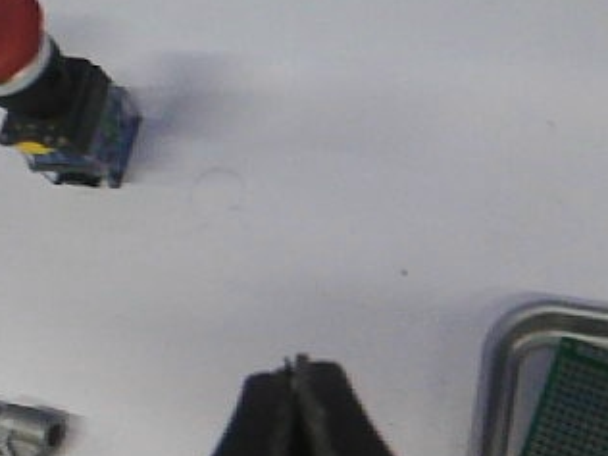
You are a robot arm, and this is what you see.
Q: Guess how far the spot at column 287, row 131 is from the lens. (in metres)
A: 0.338
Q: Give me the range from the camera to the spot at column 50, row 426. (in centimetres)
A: 30.1
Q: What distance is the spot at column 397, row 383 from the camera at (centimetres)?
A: 28.6
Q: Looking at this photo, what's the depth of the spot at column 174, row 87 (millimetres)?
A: 363
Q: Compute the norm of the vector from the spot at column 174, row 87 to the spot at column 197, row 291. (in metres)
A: 0.088
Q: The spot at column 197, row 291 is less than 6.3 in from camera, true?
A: no
